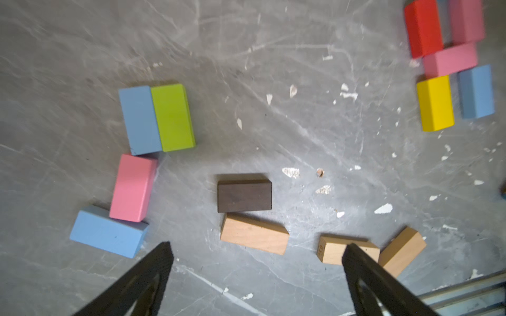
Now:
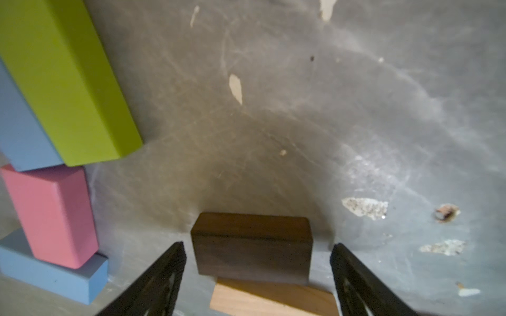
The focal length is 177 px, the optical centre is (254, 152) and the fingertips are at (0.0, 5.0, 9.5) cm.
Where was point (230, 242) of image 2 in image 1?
[236, 187]
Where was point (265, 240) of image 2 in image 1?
[252, 184]
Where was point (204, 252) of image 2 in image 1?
[223, 196]
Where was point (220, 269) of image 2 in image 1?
[229, 206]
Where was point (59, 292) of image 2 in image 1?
[113, 248]
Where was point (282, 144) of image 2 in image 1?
[257, 145]
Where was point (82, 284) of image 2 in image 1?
[138, 234]
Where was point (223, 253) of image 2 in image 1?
[232, 194]
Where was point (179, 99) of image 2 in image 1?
[216, 126]
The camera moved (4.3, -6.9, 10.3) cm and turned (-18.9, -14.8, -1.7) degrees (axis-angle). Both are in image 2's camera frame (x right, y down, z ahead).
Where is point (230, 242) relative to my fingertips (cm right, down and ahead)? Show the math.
Match in image 1: (236, 187)
Lens distortion: small
Without the rotation = (236, 187) rotated by (18.9, 14.8, 1.7) degrees = (282, 128)
Parallax in y = 128 - 242 = -114 px
Pixels from centre = 128 - 152 = -24 px
Depth = (focal length * move down - pixels from centre * move ahead) / parallax = (177 * (-6.9) - (-24) * 10.3) / (-114) = (-1221.3 - (-247.2)) / (-114) = -974.1 / (-114) = 8.5 cm
Right of the camera ≈ -1.1 cm
Down from the camera ≈ 4.1 cm
From the fingertips = (right, down, depth) - fingertips = (-1.1, 4.1, 8.5) - (0.0, 5.0, 9.5) = (-1.1, -0.9, -1.0) cm
Would the fingertips close on that exact spot? maybe
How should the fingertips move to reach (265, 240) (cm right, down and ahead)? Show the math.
Match in image 1: (252, 184)
Lens distortion: small
Without the rotation = (252, 184) rotated by (18.9, 14.8, 1.7) degrees = (299, 125)
Parallax in y = 125 - 240 = -115 px
Pixels from centre = 125 - 152 = -27 px
Depth = (focal length * move down - pixels from centre * move ahead) / parallax = (177 * (-6.9) - (-27) * 10.3) / (-115) = (-1221.3 - (-278.1)) / (-115) = -943.2 / (-115) = 8.2 cm
Right of the camera ≈ 0.5 cm
Down from the camera ≈ 3.8 cm
From the fingertips = (right, down, depth) - fingertips = (0.5, 3.8, 8.2) - (0.0, 5.0, 9.5) = (0.5, -1.2, -1.3) cm
Would the fingertips close on that exact spot? maybe
